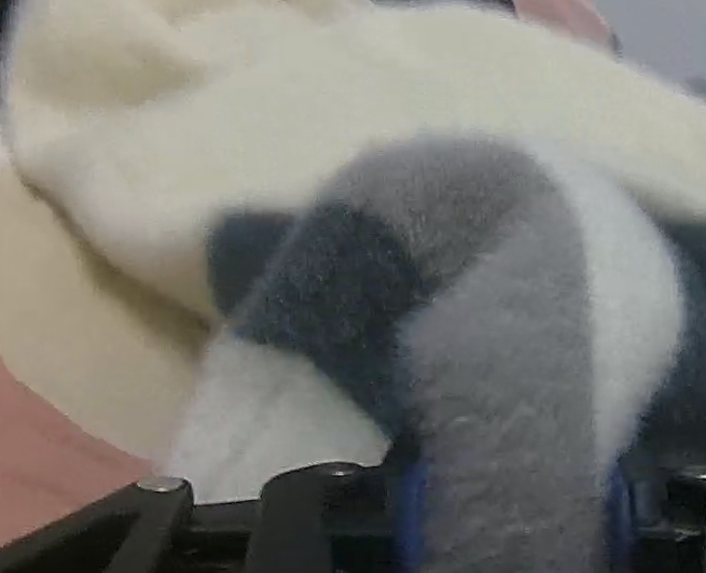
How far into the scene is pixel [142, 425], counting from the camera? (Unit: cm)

25.0 cm.

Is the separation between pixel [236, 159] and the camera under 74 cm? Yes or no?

Yes.

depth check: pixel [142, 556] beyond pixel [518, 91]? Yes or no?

No.

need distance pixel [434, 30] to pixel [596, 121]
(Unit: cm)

9.8 cm.

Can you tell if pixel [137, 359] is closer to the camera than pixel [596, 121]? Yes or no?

Yes.

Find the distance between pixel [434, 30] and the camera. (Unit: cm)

37.8 cm.

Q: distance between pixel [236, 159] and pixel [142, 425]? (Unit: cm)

10.6 cm.

